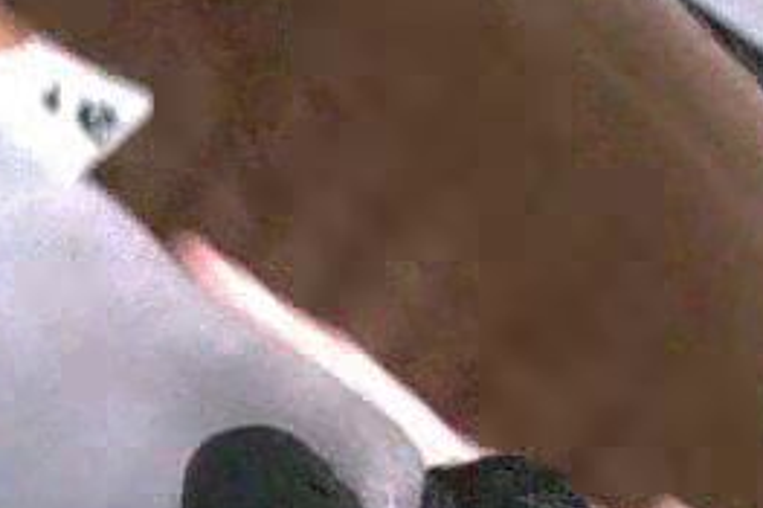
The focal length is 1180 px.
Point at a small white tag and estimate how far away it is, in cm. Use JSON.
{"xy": [71, 111], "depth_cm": 41.2}
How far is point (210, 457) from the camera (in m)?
0.091
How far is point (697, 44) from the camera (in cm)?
47.5
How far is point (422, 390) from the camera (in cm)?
43.7
